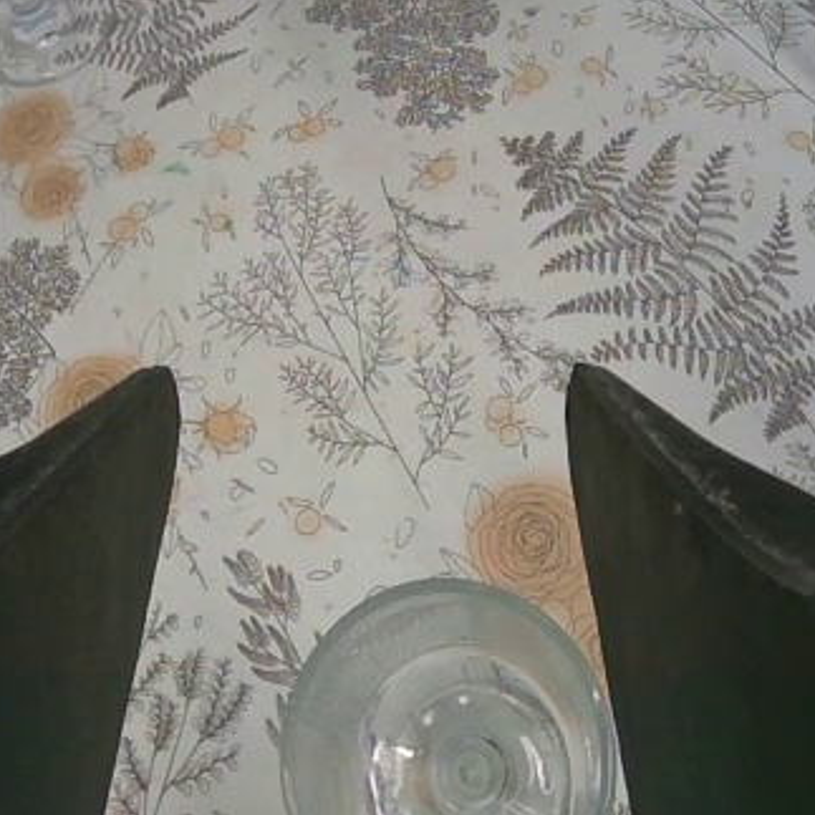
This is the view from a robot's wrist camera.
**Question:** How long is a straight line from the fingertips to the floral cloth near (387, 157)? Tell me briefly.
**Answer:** Approximately 26.9 cm.

